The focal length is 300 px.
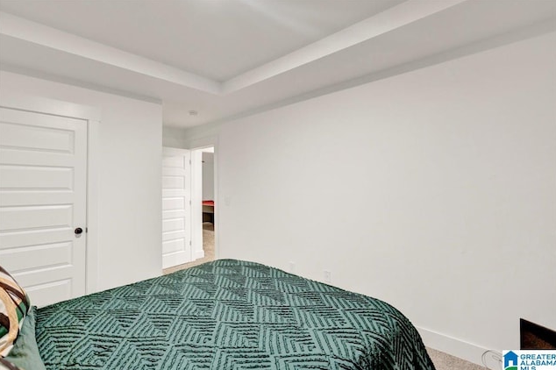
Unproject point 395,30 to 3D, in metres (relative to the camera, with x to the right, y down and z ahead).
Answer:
(0.82, -1.08, 2.07)

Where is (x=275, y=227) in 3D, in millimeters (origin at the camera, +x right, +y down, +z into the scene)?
(-27, 528, 3684)

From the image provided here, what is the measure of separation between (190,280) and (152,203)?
187 centimetres

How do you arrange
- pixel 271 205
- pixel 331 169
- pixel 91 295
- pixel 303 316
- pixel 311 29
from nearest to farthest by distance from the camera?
pixel 303 316, pixel 91 295, pixel 311 29, pixel 331 169, pixel 271 205

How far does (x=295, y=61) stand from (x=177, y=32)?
1022 mm

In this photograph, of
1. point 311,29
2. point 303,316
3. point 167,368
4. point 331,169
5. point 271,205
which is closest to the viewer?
point 167,368

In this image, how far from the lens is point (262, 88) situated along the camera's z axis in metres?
3.22

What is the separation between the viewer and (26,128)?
2.57m

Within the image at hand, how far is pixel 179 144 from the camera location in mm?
5227

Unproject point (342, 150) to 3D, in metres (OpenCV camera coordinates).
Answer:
(0.66, -0.35, 3.02)

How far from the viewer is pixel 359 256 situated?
2.88 meters

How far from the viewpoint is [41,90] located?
106 inches

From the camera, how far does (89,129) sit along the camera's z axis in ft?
9.54

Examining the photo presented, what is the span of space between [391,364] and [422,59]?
231 cm

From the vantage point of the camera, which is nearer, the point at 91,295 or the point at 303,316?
the point at 303,316

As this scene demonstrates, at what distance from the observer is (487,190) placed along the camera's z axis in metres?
2.14

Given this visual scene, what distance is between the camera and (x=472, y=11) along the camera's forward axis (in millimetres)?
1845

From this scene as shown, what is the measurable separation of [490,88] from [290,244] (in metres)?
2.39

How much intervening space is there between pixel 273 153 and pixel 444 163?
1.96m

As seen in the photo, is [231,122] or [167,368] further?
[231,122]

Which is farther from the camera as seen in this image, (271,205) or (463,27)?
(271,205)

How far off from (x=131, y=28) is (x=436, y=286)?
10.3 feet

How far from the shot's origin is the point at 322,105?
3.21m
